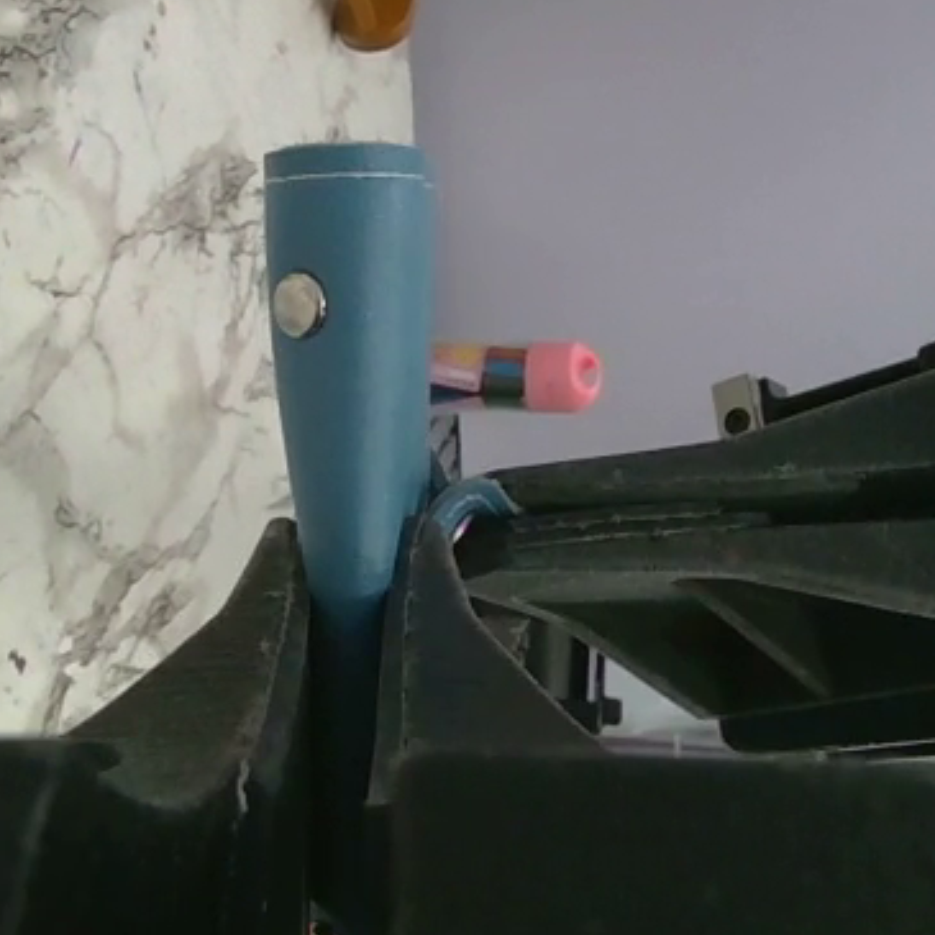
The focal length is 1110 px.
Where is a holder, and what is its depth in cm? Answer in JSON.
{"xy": [349, 365], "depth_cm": 11.2}
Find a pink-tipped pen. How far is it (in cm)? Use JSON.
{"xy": [523, 375], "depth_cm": 65.8}
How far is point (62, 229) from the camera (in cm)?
34.0
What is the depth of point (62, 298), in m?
0.341
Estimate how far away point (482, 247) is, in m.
0.801
